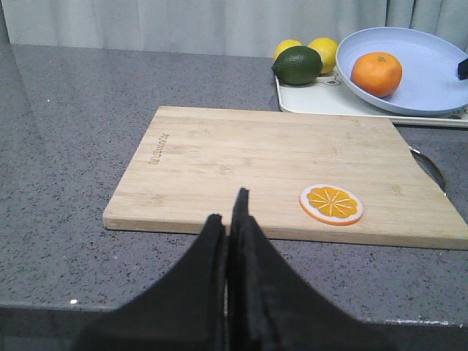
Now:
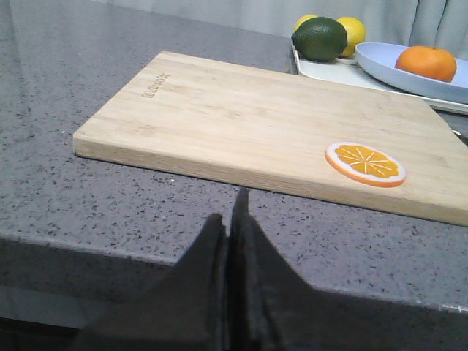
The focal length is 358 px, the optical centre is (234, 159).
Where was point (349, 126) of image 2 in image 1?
[321, 165]
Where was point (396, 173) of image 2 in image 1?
[355, 211]
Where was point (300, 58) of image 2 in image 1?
[281, 86]
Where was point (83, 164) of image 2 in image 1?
[113, 236]
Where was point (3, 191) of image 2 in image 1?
[60, 271]
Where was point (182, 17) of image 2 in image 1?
[172, 52]
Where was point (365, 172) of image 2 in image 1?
[330, 214]
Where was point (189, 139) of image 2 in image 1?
[191, 202]
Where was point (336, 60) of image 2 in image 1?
[316, 80]
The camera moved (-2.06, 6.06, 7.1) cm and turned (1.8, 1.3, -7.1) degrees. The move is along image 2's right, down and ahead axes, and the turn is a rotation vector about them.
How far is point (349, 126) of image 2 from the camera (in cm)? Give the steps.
Match in image 1: (321, 165)
Lens distortion: small
With the camera's turn undone = (321, 165) rotated by (-1.8, -1.3, 7.1) degrees = (310, 186)
Parallax in y = 186 − 126 = 60 px
Pixels from centre = 186 − 159 = 27 px
Depth = (focal length × move down − pixels from centre × move ahead) ÷ parallax = (358 × 6.06 − 27 × 7.1) ÷ 60 = (2169.48 − 191.7) ÷ 60 = 1977.78 ÷ 60 = 33.0 cm
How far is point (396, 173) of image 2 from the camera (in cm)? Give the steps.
Match in image 1: (355, 211)
Lens distortion: small
With the camera's turn undone = (355, 211) rotated by (-1.8, -1.3, 7.1) degrees = (339, 236)
Parallax in y = 236 − 173 = 63 px
Pixels from centre = 236 − 159 = 77 px
Depth = (focal length × move down − pixels from centre × move ahead) ÷ parallax = (358 × 6.06 − 77 × 7.1) ÷ 63 = (2169.48 − 546.7) ÷ 63 = 1622.78 ÷ 63 = 25.8 cm
